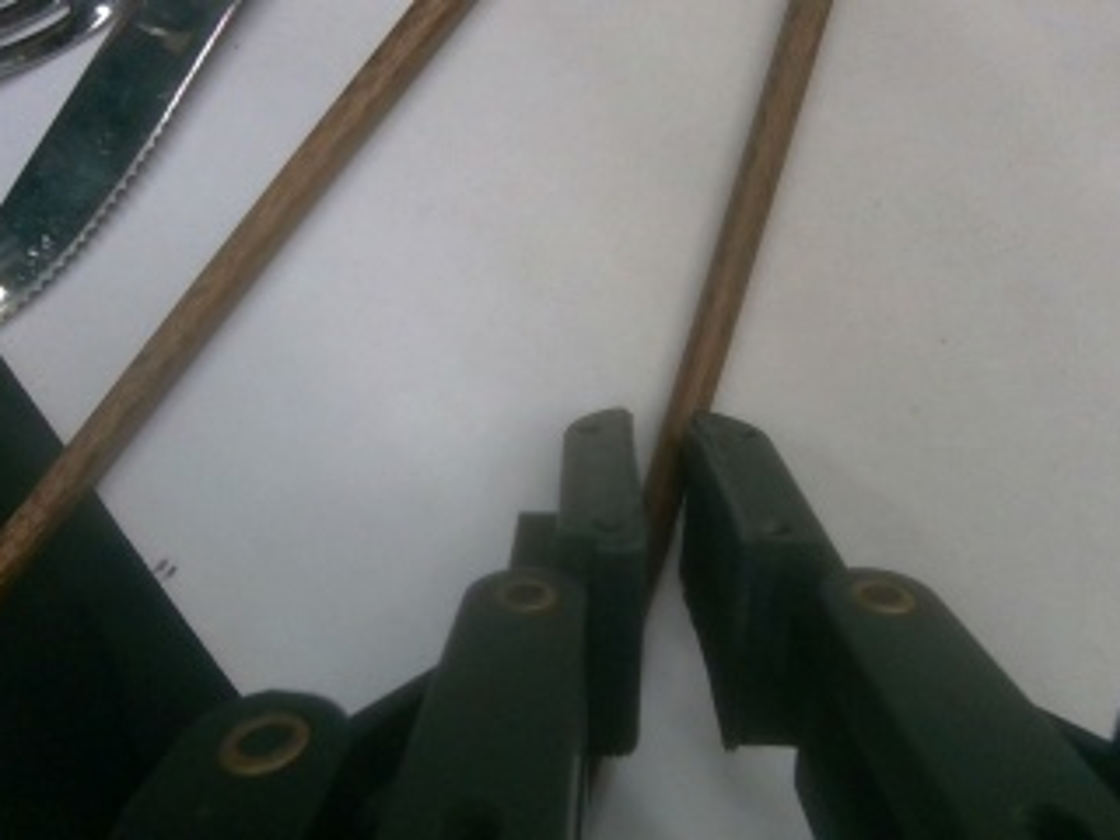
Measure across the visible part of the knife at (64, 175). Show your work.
True size ≈ 1.5 cm
Endpoints: (31, 154), (112, 205)
Apparent size = √((112 − 31)² + (205 − 154)²) = 96 px
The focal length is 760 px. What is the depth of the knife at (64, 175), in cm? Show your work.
Distance from the camera = focal length × true size ÷ apparent size = 760 × 1.5 ÷ 96 = 11.9 cm
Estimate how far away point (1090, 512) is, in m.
0.113
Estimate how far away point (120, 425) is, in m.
0.111
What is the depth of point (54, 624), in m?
0.107
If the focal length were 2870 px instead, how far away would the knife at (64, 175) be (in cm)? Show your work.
Distance from the camera = focal length × true size ÷ apparent size = 2870 × 1.5 ÷ 96 = 44.8 cm
